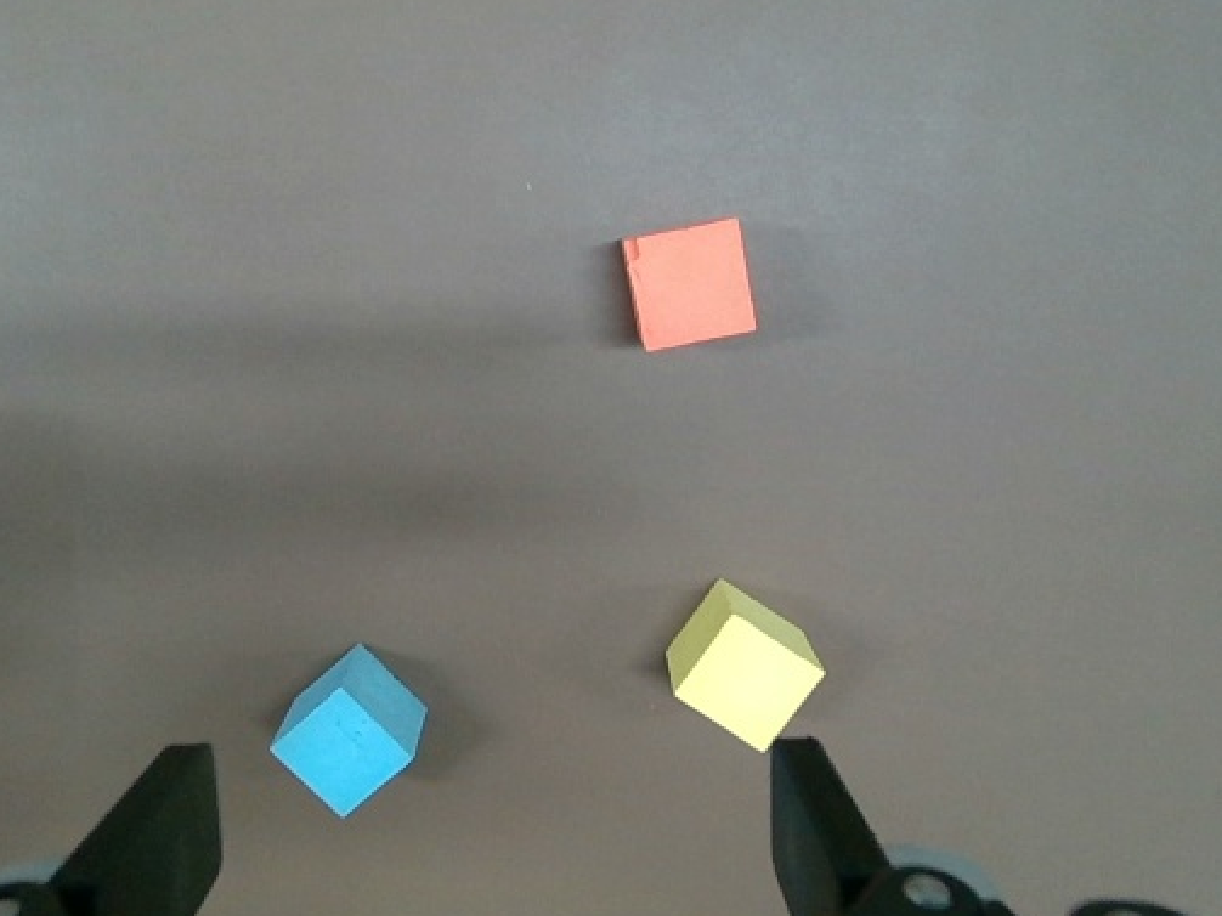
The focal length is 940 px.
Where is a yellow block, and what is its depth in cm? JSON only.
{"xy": [744, 666], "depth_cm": 52.4}
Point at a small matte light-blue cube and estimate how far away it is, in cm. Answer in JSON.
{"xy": [346, 739], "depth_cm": 53.7}
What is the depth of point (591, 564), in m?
0.578
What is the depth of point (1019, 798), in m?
0.598
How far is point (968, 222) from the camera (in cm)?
53.6
